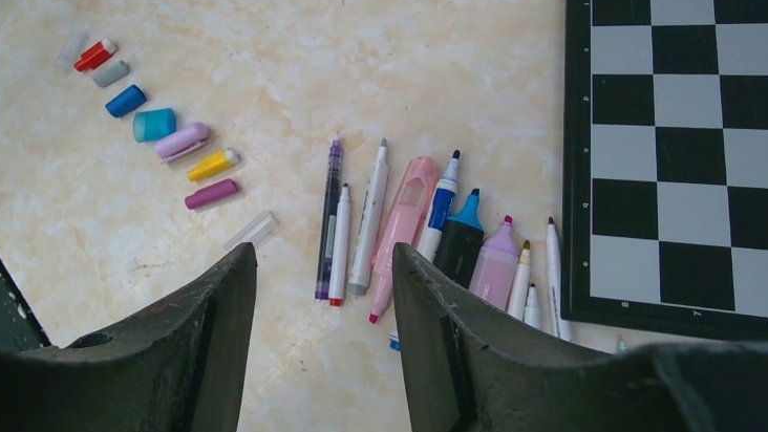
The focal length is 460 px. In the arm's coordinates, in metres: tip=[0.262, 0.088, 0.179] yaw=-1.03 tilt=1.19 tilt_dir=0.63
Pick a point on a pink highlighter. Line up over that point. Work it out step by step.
Pink highlighter: pixel (406, 216)
Going straight down, the gripper lands at: (379, 296)
Offset right in the picture ≈ 0.020 m
Offset up in the picture ≈ 0.052 m
Picture right, in the arm's axes = (cos(yaw), sin(yaw)) = (cos(-1.03), sin(-1.03)) = (0.515, -0.857)
Picture up, in the arm's axes = (-sin(yaw), cos(yaw)) = (0.857, 0.515)
Move = offset right × picture right + offset up × picture up = 0.020 × (0.515, -0.857) + 0.052 × (0.857, 0.515) = (0.055, 0.010) m
Target = tip + move = (0.262, 0.088) + (0.055, 0.010) = (0.317, 0.098) m
Length of the move = √(0.055² + 0.010²) = 0.056 m
Lined up before the move (within 0.02 m)? 0.056 ≥ 0.02, so no
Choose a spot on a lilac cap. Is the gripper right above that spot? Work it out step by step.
Lilac cap: pixel (190, 137)
Going straight down, the gripper lands at: (379, 296)
Offset right in the picture ≈ -0.143 m
Offset up in the picture ≈ 0.121 m
Picture right, in the arm's axes = (cos(yaw), sin(yaw)) = (cos(-1.03), sin(-1.03)) = (0.515, -0.857)
Picture up, in the arm's axes = (-sin(yaw), cos(yaw)) = (0.857, 0.515)
Move = offset right × picture right + offset up × picture up = -0.143 × (0.515, -0.857) + 0.121 × (0.857, 0.515) = (0.030, 0.185) m
Target = tip + move = (0.262, 0.088) + (0.030, 0.185) = (0.292, 0.273) m
Length of the move = √(0.030² + 0.185²) = 0.187 m
Lined up (within 0.02 m)? 0.187 ≥ 0.02, so no
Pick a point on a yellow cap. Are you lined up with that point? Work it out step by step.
Yellow cap: pixel (224, 158)
Going straight down, the gripper lands at: (379, 296)
Offset right in the picture ≈ -0.116 m
Offset up in the picture ≈ 0.104 m
Picture right, in the arm's axes = (cos(yaw), sin(yaw)) = (cos(-1.03), sin(-1.03)) = (0.515, -0.857)
Picture up, in the arm's axes = (-sin(yaw), cos(yaw)) = (0.857, 0.515)
Move = offset right × picture right + offset up × picture up = -0.116 × (0.515, -0.857) + 0.104 × (0.857, 0.515) = (0.029, 0.153) m
Target = tip + move = (0.262, 0.088) + (0.029, 0.153) = (0.291, 0.241) m
Length of the move = √(0.029² + 0.153²) = 0.156 m
Lined up (within 0.02 m)? 0.156 ≥ 0.02, so no
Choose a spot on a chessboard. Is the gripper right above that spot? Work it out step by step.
Chessboard: pixel (672, 176)
Going straight down, the gripper lands at: (379, 296)
Offset right in the picture ≈ 0.178 m
Offset up in the picture ≈ 0.066 m
Picture right, in the arm's axes = (cos(yaw), sin(yaw)) = (cos(-1.03), sin(-1.03)) = (0.515, -0.857)
Picture up, in the arm's axes = (-sin(yaw), cos(yaw)) = (0.857, 0.515)
Move = offset right × picture right + offset up × picture up = 0.178 × (0.515, -0.857) + 0.066 × (0.857, 0.515) = (0.148, -0.119) m
Target = tip + move = (0.262, 0.088) + (0.148, -0.119) = (0.410, -0.031) m
Length of the move = √(0.148² + (-0.119)²) = 0.190 m
Lined up (within 0.02 m)? 0.190 ≥ 0.02, so no
